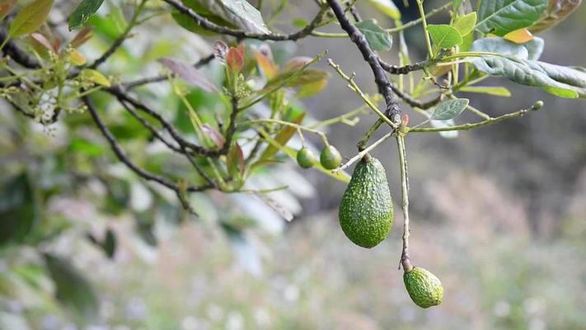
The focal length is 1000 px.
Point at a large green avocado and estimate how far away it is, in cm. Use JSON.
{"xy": [367, 205], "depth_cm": 103.1}
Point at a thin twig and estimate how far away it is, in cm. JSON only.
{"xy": [475, 124], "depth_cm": 101.0}
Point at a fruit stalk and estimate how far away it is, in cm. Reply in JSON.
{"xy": [405, 203], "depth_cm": 98.3}
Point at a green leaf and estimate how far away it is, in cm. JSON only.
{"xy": [509, 47], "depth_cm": 119.0}
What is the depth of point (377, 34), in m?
1.21
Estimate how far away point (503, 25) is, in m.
1.15
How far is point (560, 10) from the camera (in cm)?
133.9
